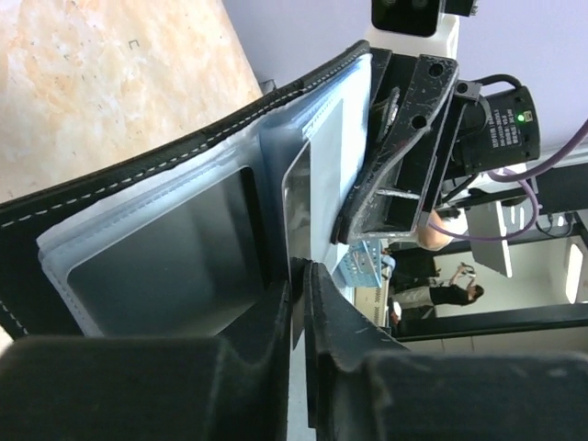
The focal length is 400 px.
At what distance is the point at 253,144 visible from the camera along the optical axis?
4.46 inches

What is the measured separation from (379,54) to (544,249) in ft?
18.14

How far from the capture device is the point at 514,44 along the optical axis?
632 mm

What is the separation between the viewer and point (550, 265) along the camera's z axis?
4.70 m

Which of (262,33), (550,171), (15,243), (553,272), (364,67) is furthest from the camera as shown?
(553,272)

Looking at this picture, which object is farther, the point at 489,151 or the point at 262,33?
the point at 262,33

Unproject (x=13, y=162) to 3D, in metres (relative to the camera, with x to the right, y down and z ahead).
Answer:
(-0.173, -0.036, 0.247)

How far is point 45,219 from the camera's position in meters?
0.08

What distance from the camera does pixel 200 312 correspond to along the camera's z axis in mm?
116

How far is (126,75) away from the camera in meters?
0.36

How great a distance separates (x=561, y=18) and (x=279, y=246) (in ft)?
2.30

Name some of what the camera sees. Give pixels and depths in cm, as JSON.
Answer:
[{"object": "card holder", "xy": [164, 239], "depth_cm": 9.8}]

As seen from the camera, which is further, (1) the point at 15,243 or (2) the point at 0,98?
(2) the point at 0,98

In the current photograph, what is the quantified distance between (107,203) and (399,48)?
21.5 cm

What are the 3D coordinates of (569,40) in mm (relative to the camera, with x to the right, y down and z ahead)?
(440, -287, 617)

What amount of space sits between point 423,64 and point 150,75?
0.28m

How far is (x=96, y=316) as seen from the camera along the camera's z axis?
3.51 inches

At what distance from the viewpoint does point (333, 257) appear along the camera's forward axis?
182 millimetres
